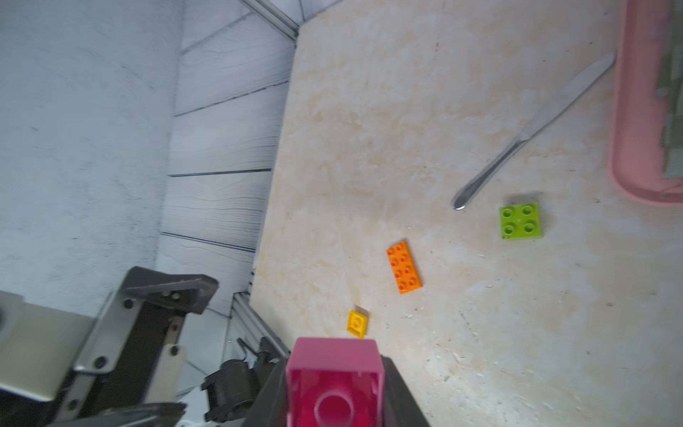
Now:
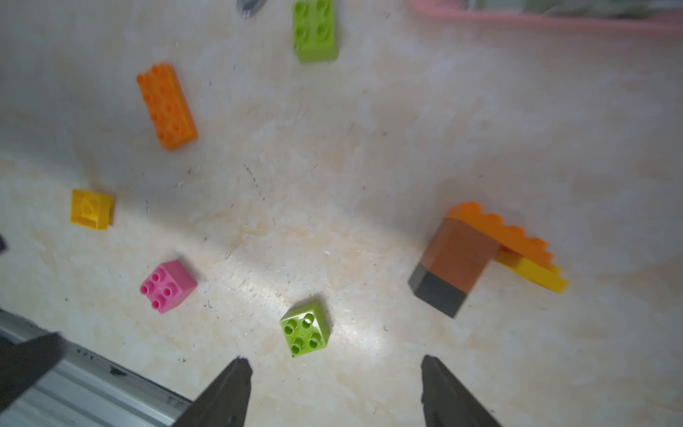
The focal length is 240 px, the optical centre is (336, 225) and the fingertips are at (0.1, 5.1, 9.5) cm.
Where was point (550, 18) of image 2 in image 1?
out of view
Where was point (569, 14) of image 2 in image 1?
out of view
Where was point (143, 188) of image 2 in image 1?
[385, 315]
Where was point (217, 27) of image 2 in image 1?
[436, 216]
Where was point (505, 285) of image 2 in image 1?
out of view
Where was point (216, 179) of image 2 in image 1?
[436, 318]
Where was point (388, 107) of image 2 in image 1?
[613, 281]
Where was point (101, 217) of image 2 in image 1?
[363, 330]
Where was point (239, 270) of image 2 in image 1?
[456, 394]
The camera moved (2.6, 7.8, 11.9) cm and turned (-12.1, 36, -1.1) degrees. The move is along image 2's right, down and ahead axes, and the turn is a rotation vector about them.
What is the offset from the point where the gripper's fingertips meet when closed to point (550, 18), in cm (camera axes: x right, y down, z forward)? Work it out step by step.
Match in image 1: out of view, so can't triangulate
Depth ≈ 15.8 cm
Right of the camera ≈ 14.1 cm
Down from the camera ≈ -12.7 cm
From the fingertips = (right, down, depth) − fingertips = (14.1, -12.7, 15.8) − (0.1, 5.1, 9.5) = (14.0, -17.8, 6.3) cm
Between the fingers? no
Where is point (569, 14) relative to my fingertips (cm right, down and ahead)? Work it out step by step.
Match in image 1: out of view, so can't triangulate
Depth ≈ 15.5 cm
Right of the camera ≈ 15.1 cm
Down from the camera ≈ -12.7 cm
From the fingertips = (right, down, depth) − fingertips = (15.1, -12.7, 15.5) − (0.1, 5.1, 9.5) = (15.0, -17.8, 6.0) cm
Between the fingers? no
